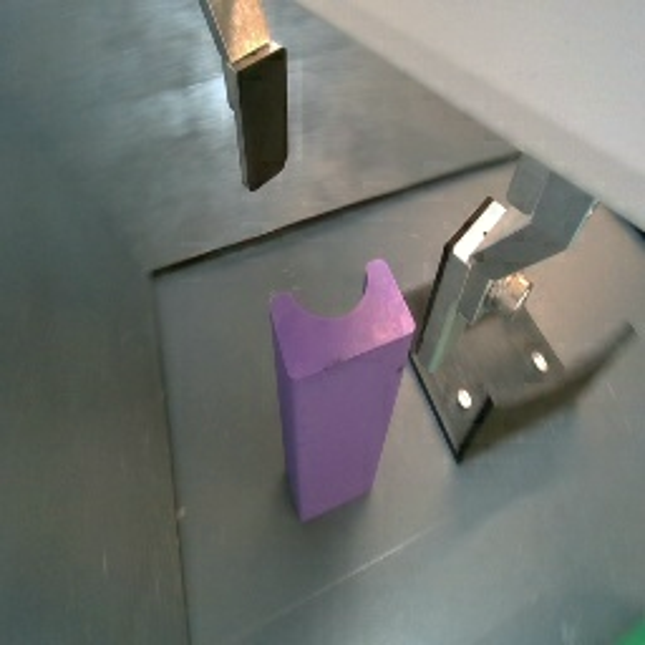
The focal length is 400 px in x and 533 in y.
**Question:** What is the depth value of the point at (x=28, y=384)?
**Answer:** 24 cm

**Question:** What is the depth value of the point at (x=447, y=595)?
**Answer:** 26 cm

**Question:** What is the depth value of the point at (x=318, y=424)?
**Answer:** 19 cm

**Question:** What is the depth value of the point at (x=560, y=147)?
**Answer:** 6 cm

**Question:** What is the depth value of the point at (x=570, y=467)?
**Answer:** 30 cm

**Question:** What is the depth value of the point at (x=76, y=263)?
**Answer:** 31 cm

